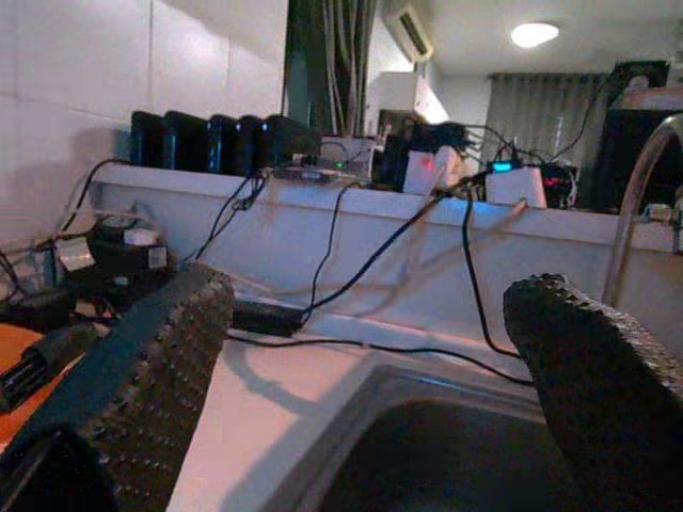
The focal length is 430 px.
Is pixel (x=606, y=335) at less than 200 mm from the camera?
Yes.
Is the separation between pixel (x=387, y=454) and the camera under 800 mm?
Yes.
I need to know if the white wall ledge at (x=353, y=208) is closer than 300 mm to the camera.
No.
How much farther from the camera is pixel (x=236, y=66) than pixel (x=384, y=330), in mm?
My estimate is 514 mm.
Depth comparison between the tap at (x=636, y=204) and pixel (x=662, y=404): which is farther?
The tap at (x=636, y=204), I'd say.
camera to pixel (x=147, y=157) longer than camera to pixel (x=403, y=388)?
Yes.
